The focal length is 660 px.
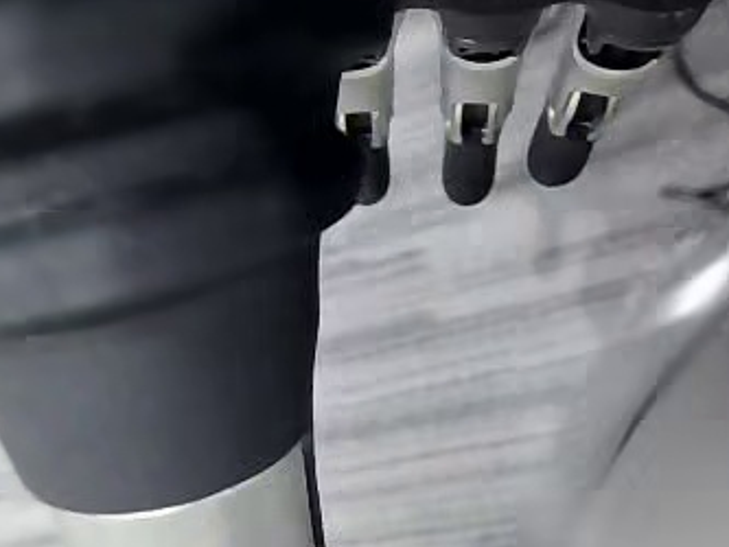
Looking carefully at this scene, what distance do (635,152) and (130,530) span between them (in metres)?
0.64

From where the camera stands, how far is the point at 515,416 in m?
0.63

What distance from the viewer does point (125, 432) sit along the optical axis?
60mm

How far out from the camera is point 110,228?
5.6cm

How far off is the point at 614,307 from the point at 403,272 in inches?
8.12

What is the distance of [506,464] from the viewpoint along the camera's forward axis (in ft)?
2.07

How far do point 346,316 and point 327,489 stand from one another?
0.616ft

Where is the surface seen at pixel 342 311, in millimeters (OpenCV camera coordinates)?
(-24, 42, 709)

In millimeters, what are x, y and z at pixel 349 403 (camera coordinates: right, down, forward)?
(-17, 139, 697)

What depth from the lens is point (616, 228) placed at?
62.0cm

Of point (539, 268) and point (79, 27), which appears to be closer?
point (79, 27)

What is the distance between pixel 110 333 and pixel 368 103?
0.536 feet

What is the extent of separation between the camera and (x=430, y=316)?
0.67 metres

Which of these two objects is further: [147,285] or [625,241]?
[625,241]

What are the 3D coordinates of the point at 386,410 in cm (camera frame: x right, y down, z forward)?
(2.3, 14.3, 68.1)

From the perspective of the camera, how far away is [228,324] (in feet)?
0.20

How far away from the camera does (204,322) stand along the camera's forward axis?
0.197ft

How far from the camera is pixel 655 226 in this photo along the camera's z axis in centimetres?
60.9
